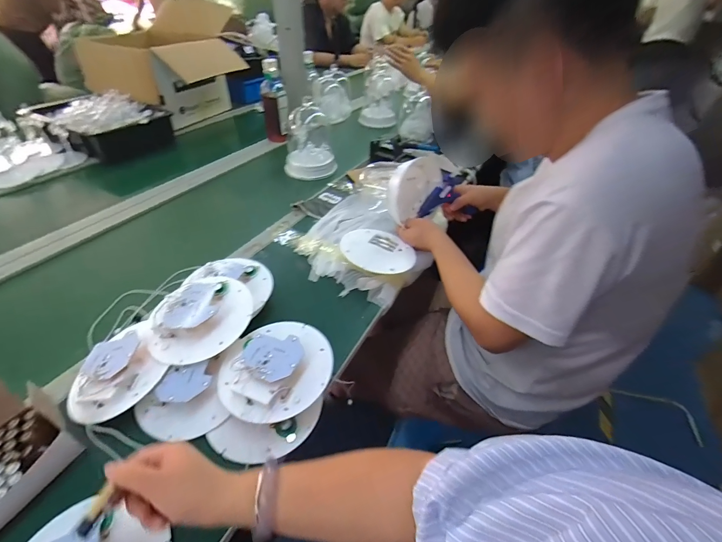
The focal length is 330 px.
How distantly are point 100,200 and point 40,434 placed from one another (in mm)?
879

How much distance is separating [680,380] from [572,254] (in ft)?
4.368

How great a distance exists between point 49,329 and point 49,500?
552 mm

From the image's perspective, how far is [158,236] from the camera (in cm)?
103.7

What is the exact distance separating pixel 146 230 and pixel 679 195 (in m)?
1.183

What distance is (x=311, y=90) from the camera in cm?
115.0

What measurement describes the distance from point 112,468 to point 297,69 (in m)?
1.144

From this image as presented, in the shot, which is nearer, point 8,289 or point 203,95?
point 8,289

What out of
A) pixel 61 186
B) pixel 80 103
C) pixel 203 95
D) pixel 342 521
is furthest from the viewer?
pixel 203 95

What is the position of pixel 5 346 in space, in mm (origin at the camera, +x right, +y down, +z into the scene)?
(-727, 155, 680)

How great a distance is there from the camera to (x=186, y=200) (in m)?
1.072

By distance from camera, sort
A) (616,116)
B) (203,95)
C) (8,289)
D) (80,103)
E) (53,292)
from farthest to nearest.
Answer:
(203,95) > (80,103) > (53,292) > (8,289) > (616,116)

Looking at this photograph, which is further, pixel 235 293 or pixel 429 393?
pixel 429 393

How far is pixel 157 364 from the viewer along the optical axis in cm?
44.9

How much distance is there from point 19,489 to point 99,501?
0.134 meters

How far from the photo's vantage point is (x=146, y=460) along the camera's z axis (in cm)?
31.6

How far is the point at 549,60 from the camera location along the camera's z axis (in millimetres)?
376

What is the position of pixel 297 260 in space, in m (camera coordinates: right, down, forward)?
(-0.130, -0.021, 0.682)

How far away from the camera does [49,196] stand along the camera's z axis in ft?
3.035

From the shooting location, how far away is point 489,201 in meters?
0.700

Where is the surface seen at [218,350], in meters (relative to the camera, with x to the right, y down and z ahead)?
(-0.195, 0.109, 0.459)

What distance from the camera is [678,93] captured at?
198.9 centimetres

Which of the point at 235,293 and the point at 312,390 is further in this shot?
the point at 235,293
